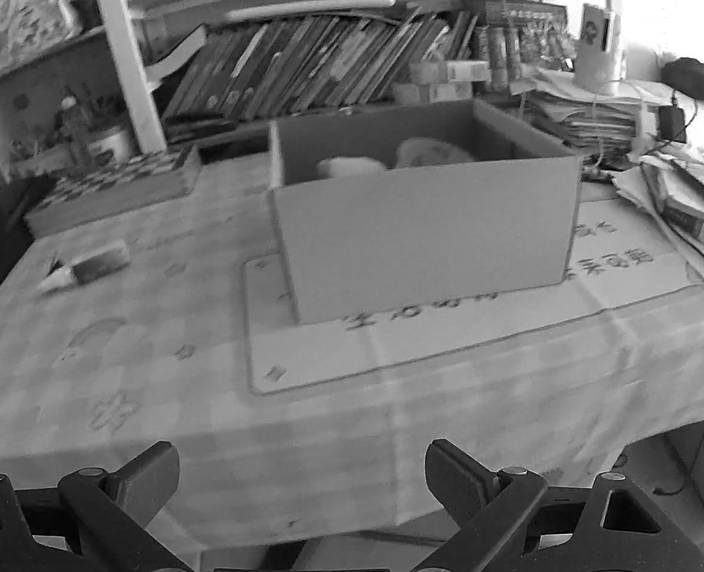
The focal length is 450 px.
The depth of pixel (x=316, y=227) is 30.9 cm.
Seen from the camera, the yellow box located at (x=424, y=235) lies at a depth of 32.5 cm.
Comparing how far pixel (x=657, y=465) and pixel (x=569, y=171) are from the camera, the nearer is pixel (x=569, y=171).
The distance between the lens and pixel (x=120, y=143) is 76.1 cm.
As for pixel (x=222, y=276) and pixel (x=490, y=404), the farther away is pixel (x=222, y=276).
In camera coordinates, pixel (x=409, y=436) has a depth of 30.2 cm.
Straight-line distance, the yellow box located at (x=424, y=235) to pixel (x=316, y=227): 7.8 cm.
